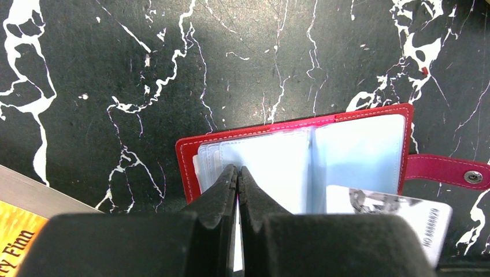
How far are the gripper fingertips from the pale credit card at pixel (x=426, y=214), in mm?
Approximately 97 millimetres.

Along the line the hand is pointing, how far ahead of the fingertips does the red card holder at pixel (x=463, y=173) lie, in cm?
1 centimetre along the approach axis.

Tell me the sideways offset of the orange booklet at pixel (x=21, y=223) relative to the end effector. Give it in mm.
From here, 110 millimetres left.

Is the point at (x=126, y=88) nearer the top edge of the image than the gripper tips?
Yes.

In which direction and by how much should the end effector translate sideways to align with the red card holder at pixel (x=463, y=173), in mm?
Looks like 159 millimetres right.

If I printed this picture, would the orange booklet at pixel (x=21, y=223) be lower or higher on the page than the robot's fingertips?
In the picture, the orange booklet at pixel (x=21, y=223) appears lower than the robot's fingertips.

